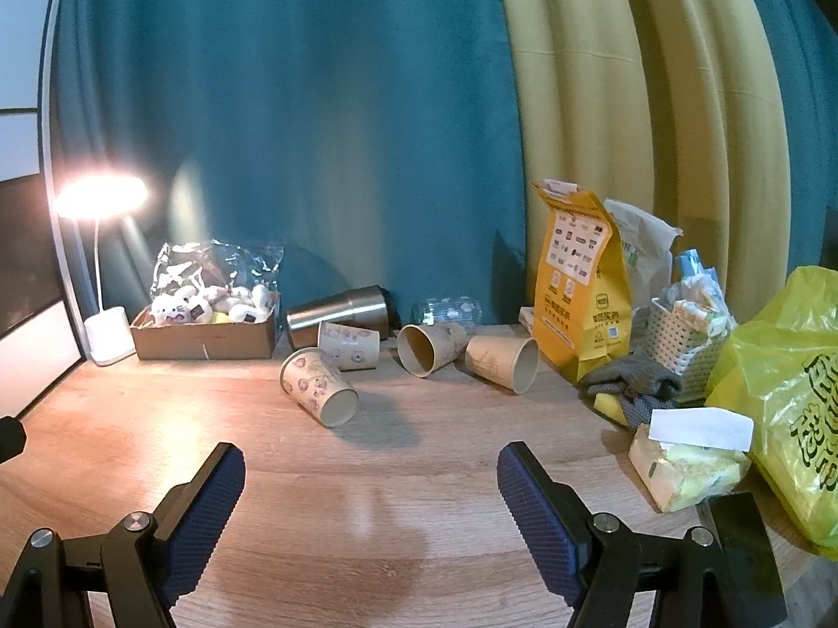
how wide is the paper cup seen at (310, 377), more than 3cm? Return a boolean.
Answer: true
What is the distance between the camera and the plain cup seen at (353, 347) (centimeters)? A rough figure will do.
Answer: I'd estimate 50cm.
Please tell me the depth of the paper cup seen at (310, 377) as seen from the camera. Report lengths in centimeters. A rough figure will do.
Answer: The depth is 41cm.
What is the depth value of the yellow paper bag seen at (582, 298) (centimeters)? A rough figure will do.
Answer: 41cm or so.
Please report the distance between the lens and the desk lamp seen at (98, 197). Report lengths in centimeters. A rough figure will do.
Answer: Estimated at 43cm.
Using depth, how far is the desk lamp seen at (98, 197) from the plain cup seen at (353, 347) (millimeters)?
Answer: Straight line: 473mm.
